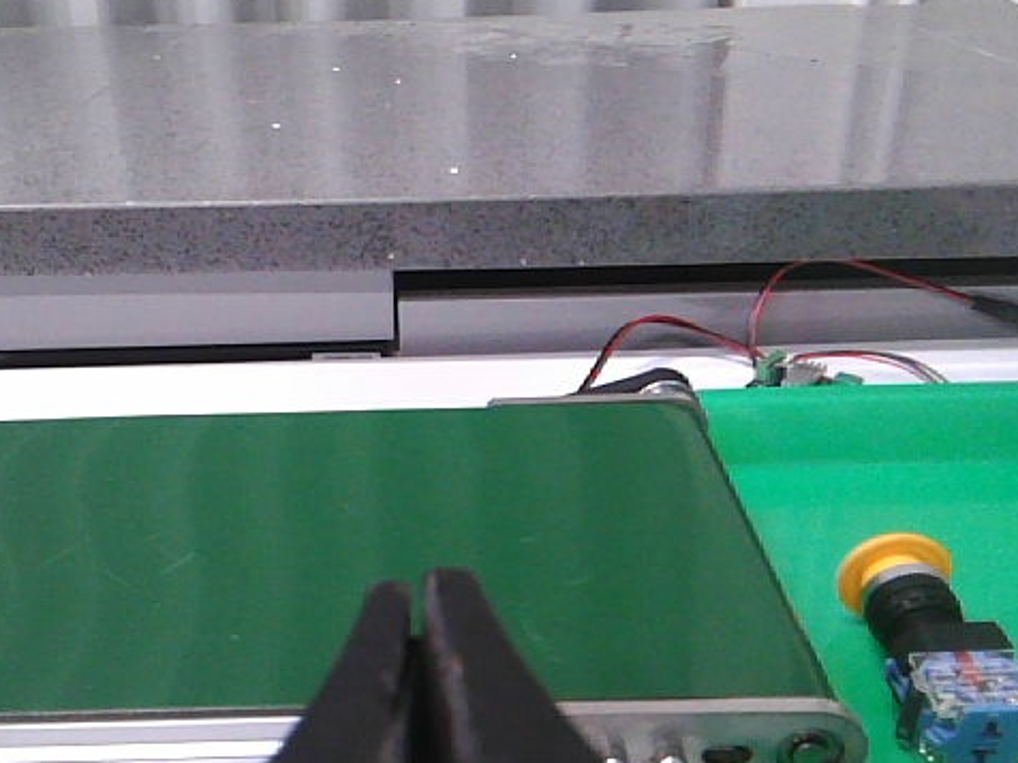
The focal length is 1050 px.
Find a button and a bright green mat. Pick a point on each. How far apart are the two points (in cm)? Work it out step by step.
Button: pixel (935, 648), depth ≈ 32.3 cm
Bright green mat: pixel (931, 460), depth ≈ 46.4 cm
Difference in the image plane ≈ 8.2 cm
Depth difference = 46.4 − 32.3 = 14.1 cm
Distance = √(difference in the image plane² + depth difference²) = √(8.2² + 14.1²) = 16.3 cm
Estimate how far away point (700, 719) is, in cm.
25.2
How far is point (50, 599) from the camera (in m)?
0.300
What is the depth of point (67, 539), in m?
0.327
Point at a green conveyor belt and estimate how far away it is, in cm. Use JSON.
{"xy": [225, 556], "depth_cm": 31.5}
